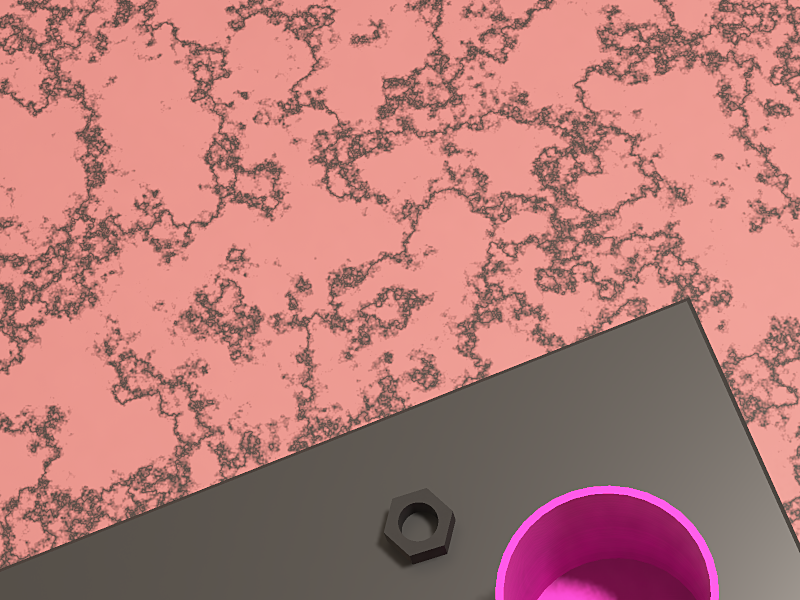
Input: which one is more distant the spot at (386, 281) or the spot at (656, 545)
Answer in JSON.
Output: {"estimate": "spot at (386, 281)"}
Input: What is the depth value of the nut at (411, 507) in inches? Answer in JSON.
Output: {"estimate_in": 46.5}
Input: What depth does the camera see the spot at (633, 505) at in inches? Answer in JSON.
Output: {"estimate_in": 43.0}
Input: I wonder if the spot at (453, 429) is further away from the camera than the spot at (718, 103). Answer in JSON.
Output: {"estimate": false}
